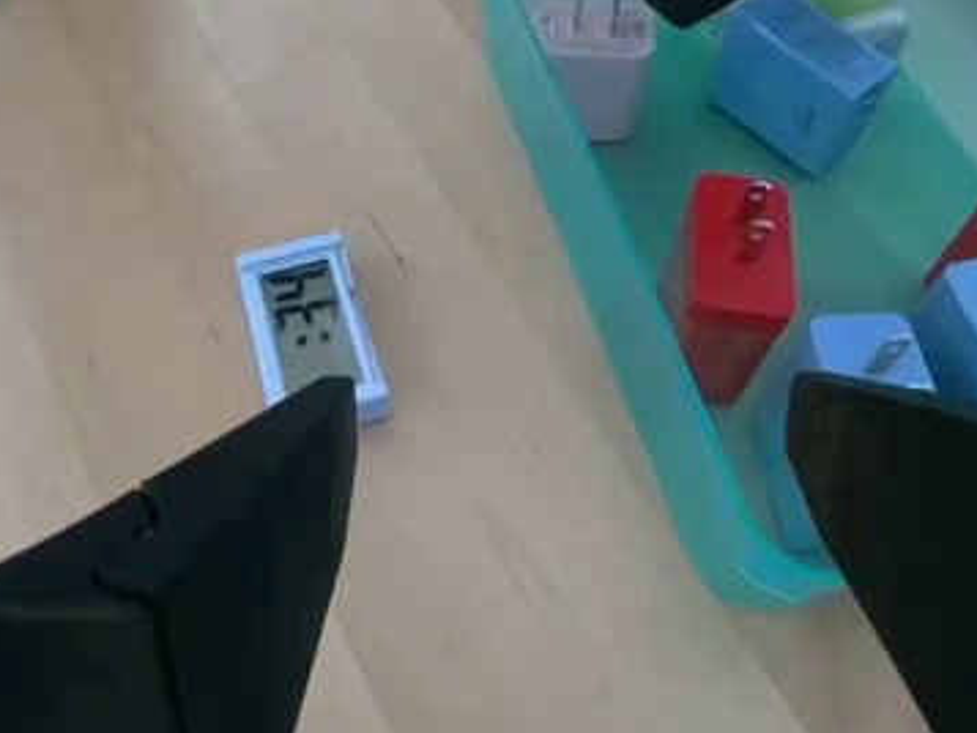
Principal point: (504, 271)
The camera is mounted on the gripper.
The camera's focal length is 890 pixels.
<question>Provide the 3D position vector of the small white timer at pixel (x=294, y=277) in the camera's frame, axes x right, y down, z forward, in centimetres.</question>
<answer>-6.7, 0.3, 28.5</answer>
